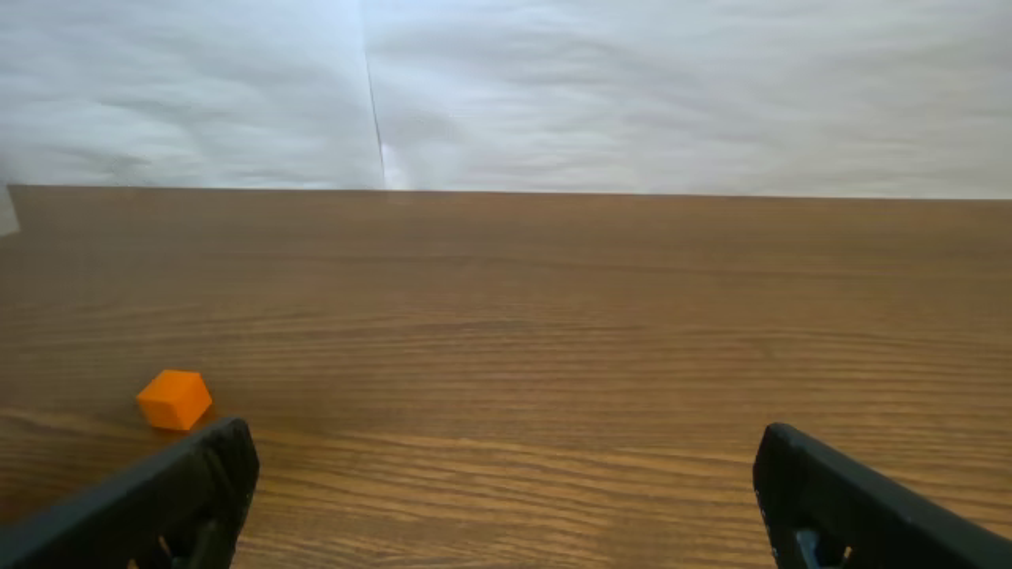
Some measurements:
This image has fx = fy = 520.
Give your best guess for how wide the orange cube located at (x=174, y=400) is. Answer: 1.7 inches
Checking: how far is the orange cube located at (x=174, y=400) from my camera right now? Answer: 12.4 inches
